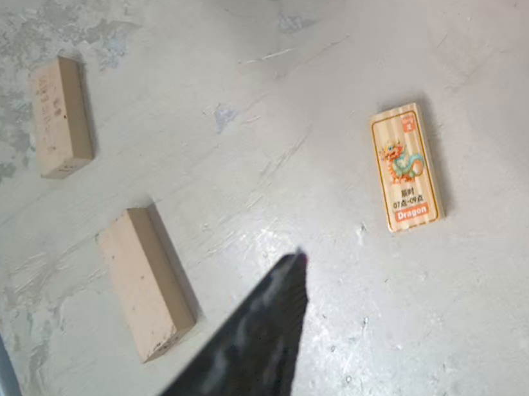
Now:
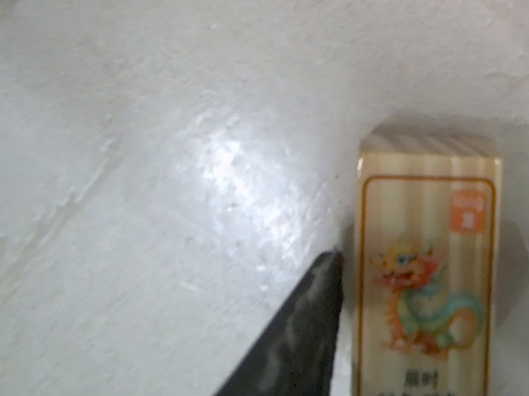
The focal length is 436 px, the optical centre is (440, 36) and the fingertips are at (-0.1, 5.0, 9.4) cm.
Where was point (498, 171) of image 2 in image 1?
[415, 107]
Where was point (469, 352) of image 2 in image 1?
[422, 176]
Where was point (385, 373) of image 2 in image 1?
[394, 193]
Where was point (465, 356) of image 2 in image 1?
[421, 178]
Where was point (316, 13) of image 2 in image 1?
[382, 70]
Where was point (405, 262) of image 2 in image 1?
[391, 149]
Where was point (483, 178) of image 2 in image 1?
[410, 111]
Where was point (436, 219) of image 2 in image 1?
[398, 130]
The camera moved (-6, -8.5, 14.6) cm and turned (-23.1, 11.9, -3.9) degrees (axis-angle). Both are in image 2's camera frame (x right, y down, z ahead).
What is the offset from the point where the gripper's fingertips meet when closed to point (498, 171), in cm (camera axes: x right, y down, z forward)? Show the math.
Match in image 1: (415, 107)
Lens distortion: small
With the camera's turn undone = (415, 107) rotated by (23.1, -11.9, 3.9) degrees = (320, -78)
Parallax in y = -78 − 171 = -249 px
Pixels from centre = -78 − 36 = -114 px
Depth = (focal length × move down − pixels from centre × move ahead) ÷ parallax = (436 × (-8.5) − (-114) × 14.6) ÷ (-249) = (-3706 − (-1664.4)) ÷ (-249) = -2041.6 ÷ (-249) = 8.2 cm
Right of the camera = (x − centre x) × depth ÷ focal length = (498 − 440) × 8.2 ÷ 436 = 1.1 cm
Down from the camera = (y − centre y) × depth ÷ focal length = (171 − 36) × 8.2 ÷ 436 = 2.5 cm
Offset = (right, down, depth) − fingertips = (1.1, 2.5, 8.2) − (-0.1, 5.0, 9.4) = (1.2, -2.5, -1.2) cm
Would closing now pinch that exact spot? no
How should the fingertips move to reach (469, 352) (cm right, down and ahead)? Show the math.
Match in image 1: (422, 176)
Lens distortion: small
With the camera's turn undone = (422, 176) rotated by (23.1, -11.9, 3.9) degrees = (327, -8)
Parallax in y = -8 − 352 = -360 px
Pixels from centre = -8 − 36 = -44 px
Depth = (focal length × move down − pixels from centre × move ahead) ÷ parallax = (436 × (-8.5) − (-44) × 14.6) ÷ (-360) = (-3706 − (-642.4)) ÷ (-360) = -3063.6 ÷ (-360) = 8.5 cm
Right of the camera ≈ 0.6 cm
Down from the camera ≈ 5.8 cm
Offset = (right, down, depth) − fingertips = (0.6, 5.8, 8.5) − (-0.1, 5.0, 9.4) = (0.7, 0.8, -0.9) cm
Would closing now pinch that exact spot? yes
